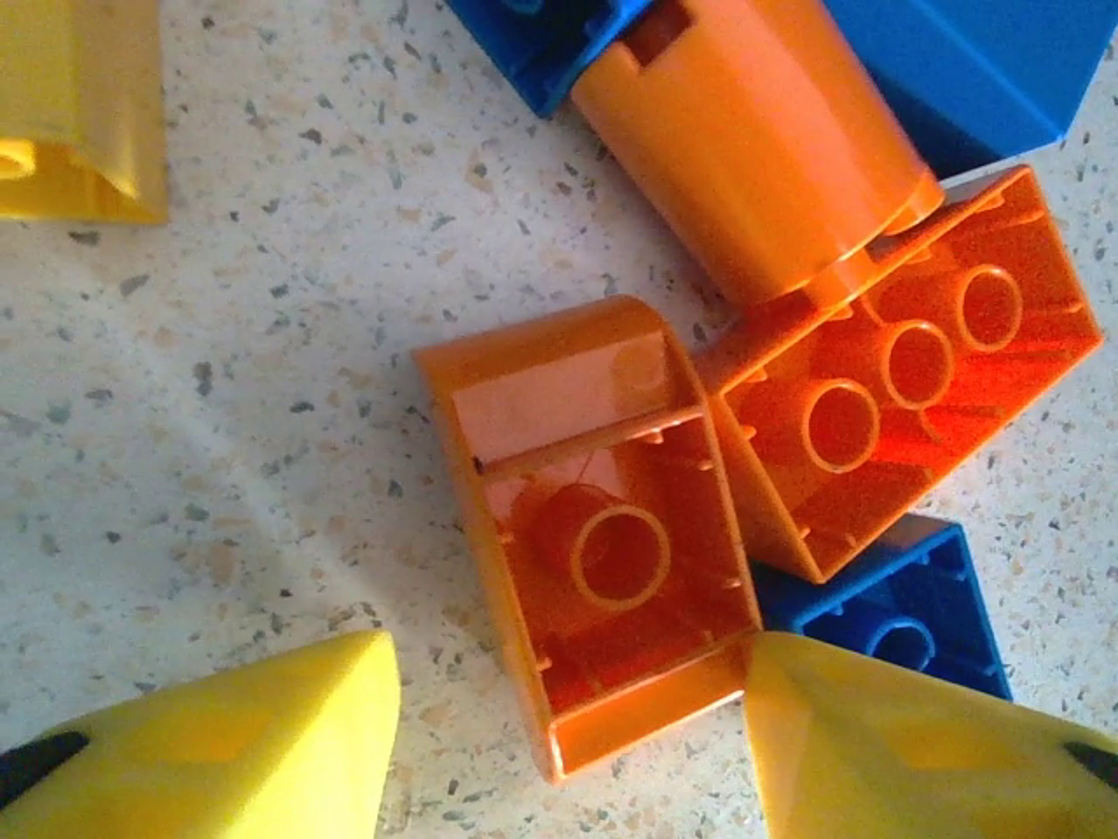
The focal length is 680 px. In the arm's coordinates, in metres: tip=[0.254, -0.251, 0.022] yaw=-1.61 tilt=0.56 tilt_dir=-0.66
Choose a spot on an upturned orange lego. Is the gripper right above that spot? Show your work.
Upturned orange lego: at (603, 526)
Going straight down, the gripper lands at: (568, 668)
Error right in the picture ≈ 0.004 m
Error up in the picture ≈ 0.019 m
Picture right, in the arm's axes = (cos(yaw), sin(yaw)) = (cos(-1.61), sin(-1.61)) = (-0.039, -0.999)
Picture up, in the arm's axes = (-sin(yaw), cos(yaw)) = (0.999, -0.039)
Move = error right × picture right + error up × picture up = 0.004 × (-0.039, -0.999) + 0.019 × (0.999, -0.039) = (0.019, -0.005) m
Goal = tip + move = (0.254, -0.251) + (0.019, -0.005) = (0.273, -0.256) m
Distance to move = √(0.019² + (-0.005)²) = 0.01965 m
Lined up (within 0.02 m)? 0.01965 < 0.02, so yes
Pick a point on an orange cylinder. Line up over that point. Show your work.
Orange cylinder: at (752, 131)
Going straight down, the gripper lands at: (568, 668)
Error right in the picture ≈ 0.017 m
Error up in the picture ≈ 0.069 m
Picture right, in the arm's axes = (cos(yaw), sin(yaw)) = (cos(-1.61), sin(-1.61)) = (-0.039, -0.999)
Picture up, in the arm's axes = (-sin(yaw), cos(yaw)) = (0.999, -0.039)
Move = error right × picture right + error up × picture up = 0.017 × (-0.039, -0.999) + 0.069 × (0.999, -0.039) = (0.068, -0.020) m
Goal = tip + move = (0.254, -0.251) + (0.068, -0.020) = (0.322, -0.271) m
Distance to move = √(0.068² + (-0.020)²) = 0.071 m
Lined up already (within 0.02 m)? 0.071 ≥ 0.02, so no
